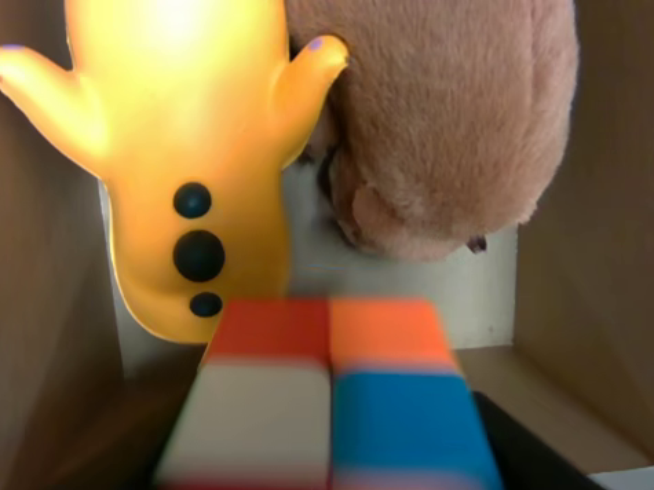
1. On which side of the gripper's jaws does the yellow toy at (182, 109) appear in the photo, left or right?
left
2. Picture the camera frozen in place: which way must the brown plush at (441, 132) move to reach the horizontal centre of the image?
left
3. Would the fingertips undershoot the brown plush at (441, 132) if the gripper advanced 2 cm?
yes
